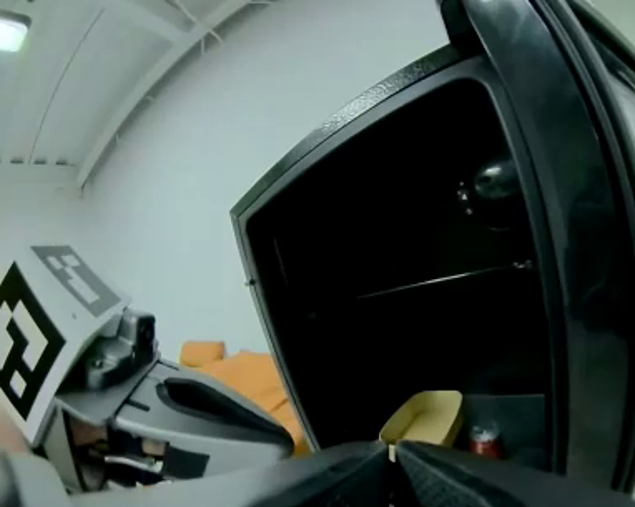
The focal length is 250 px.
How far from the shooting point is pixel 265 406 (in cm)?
93.7

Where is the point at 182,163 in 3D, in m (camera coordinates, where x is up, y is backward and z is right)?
(0.533, -1.471, -0.788)

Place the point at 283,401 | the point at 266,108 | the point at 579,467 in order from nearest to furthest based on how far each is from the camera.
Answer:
the point at 579,467, the point at 283,401, the point at 266,108

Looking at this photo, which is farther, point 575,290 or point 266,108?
point 266,108

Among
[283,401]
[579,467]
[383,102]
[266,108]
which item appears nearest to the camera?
[579,467]

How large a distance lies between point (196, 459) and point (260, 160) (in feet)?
4.050

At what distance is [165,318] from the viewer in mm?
1552

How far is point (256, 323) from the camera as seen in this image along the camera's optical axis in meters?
1.216

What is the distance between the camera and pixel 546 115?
3.13 inches

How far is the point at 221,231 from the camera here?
130.9 cm

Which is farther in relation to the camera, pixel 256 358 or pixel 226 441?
pixel 256 358

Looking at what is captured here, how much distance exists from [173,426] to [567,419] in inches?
8.46

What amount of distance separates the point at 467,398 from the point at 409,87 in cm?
51.1

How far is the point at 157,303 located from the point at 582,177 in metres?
1.940

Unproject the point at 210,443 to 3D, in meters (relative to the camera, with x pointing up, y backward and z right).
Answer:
(-0.089, -0.104, -0.060)

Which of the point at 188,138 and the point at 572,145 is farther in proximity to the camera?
the point at 188,138

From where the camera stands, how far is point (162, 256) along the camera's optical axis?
5.083 feet

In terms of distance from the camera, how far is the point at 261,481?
0.053 m

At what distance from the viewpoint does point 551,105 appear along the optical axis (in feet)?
0.249

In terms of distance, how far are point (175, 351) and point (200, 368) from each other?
15.23 inches

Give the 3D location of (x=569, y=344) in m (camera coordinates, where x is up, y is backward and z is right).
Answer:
(-0.039, -0.077, 0.121)

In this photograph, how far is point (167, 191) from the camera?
1529mm

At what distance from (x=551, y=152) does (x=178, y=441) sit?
0.720 feet
